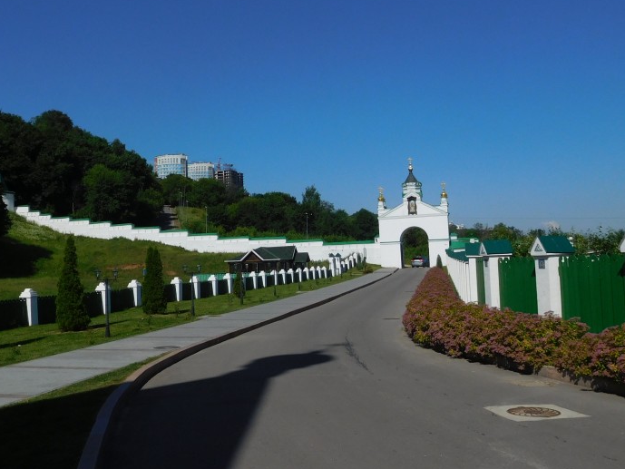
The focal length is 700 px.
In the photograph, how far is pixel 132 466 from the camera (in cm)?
697

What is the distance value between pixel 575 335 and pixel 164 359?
7.93 metres

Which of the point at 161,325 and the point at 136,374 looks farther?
the point at 161,325

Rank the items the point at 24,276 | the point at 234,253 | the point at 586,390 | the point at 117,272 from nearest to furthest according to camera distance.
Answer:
the point at 586,390
the point at 117,272
the point at 24,276
the point at 234,253

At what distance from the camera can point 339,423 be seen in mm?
8659

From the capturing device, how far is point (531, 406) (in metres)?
9.44

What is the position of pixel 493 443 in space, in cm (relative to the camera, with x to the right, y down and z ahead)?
(190, 220, 753)

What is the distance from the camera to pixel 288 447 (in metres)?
7.50

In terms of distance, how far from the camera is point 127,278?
5848cm

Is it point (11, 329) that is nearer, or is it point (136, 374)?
point (136, 374)

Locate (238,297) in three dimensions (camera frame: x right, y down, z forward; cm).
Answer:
(-425, 357, 3971)

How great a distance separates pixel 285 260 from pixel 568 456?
61434mm

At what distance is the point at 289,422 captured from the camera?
8778mm

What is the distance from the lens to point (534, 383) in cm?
1124

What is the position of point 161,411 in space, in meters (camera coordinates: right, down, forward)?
(-2.13, 2.49, 9.77)

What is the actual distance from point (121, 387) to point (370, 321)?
14.1 meters

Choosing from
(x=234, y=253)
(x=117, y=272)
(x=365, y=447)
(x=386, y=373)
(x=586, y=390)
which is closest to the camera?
(x=365, y=447)

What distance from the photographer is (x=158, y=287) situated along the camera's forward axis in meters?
28.2

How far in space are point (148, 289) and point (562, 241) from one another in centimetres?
1797

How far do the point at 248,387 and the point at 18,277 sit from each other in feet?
169

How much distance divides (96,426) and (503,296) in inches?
493

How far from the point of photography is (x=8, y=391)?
11.0 metres

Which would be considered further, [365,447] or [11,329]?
[11,329]
